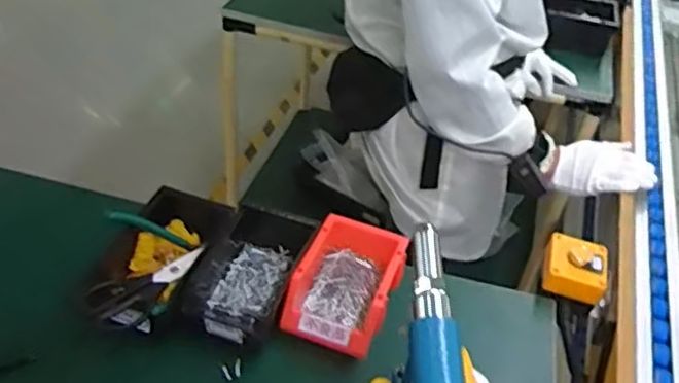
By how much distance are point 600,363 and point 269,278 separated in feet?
1.46

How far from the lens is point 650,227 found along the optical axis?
102.5cm

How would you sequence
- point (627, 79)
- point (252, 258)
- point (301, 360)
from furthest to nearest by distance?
point (627, 79)
point (252, 258)
point (301, 360)

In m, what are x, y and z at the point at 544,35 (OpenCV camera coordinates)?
(0.346, -0.263, 1.127)

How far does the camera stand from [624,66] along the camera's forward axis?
137.3 centimetres

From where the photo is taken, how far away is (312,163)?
201.7cm

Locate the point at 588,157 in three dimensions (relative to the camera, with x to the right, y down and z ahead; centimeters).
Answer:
(41.0, -5.7, 109.9)

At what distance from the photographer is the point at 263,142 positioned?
8.577ft

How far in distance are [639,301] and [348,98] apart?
58.5 cm

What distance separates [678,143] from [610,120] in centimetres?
88.2

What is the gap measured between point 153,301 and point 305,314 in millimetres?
173

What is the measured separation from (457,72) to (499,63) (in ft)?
0.79

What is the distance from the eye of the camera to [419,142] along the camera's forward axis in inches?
44.73

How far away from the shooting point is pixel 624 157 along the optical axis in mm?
1092

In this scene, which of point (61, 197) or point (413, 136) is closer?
point (61, 197)

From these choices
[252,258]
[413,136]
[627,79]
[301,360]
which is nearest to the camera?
[301,360]

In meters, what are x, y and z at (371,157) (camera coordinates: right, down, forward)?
(0.058, -0.062, 1.205)

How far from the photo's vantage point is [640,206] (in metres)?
1.04

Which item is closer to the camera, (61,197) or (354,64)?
(61,197)

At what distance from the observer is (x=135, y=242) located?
0.83m

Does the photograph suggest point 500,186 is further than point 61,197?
Yes

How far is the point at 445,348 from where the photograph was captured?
0.49 meters

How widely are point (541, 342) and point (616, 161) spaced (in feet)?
1.29
